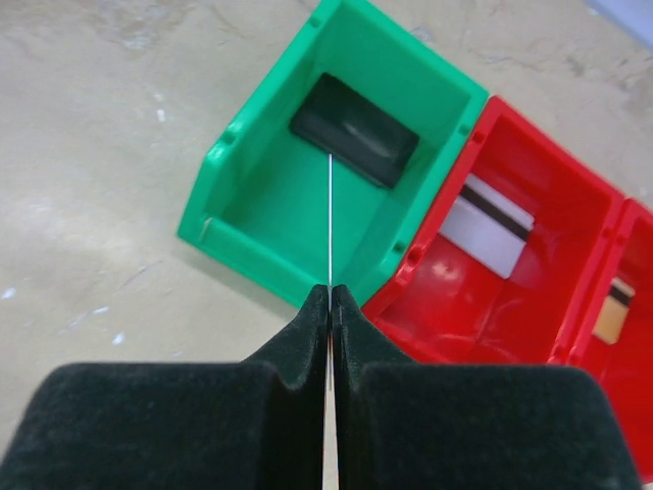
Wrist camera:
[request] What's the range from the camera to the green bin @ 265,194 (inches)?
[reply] About 11.6 inches.
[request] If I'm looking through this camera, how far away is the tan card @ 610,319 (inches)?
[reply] About 13.5 inches.
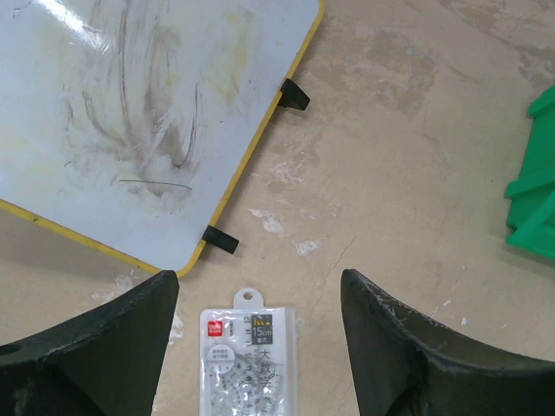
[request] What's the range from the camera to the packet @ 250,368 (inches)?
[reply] About 12.4 inches.
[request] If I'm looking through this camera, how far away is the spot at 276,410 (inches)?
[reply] About 12.3 inches.
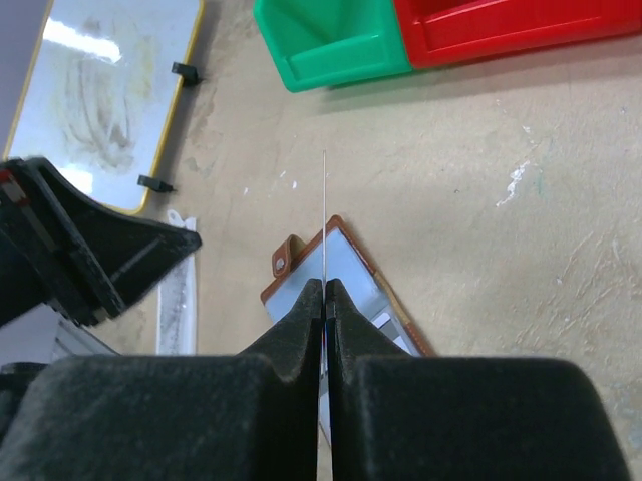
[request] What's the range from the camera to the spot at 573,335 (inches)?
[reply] About 7.7 inches.
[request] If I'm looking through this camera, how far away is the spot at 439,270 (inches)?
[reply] About 9.8 inches.
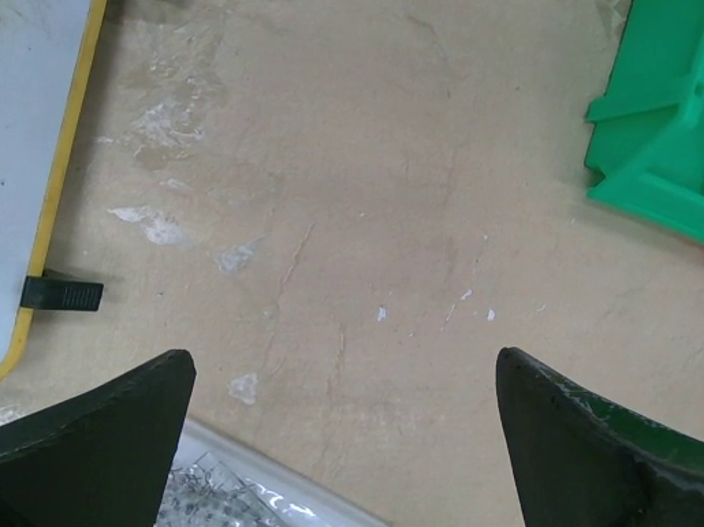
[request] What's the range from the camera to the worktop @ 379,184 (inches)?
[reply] About 11.6 inches.
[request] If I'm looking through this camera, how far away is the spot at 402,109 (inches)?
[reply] About 11.6 inches.
